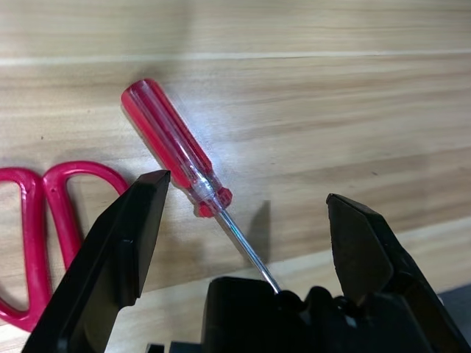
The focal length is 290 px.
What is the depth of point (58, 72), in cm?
16.0
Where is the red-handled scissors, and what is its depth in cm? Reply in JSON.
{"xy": [34, 187], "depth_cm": 15.0}
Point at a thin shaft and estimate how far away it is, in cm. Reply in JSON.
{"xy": [223, 215], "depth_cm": 16.2}
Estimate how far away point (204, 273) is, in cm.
16.6
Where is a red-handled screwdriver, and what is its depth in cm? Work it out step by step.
Location: (146, 103)
Edge pixels: (132, 84), (262, 276)
Size in pixels = sqrt((262 - 132)^2 + (276 - 84)^2) = 232 px
Physical size: about 12.7 cm
Distance = focal length * physical size / size in pixels = 290 * 12.7 / 232 = 15.9 cm
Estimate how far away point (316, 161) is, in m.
0.18
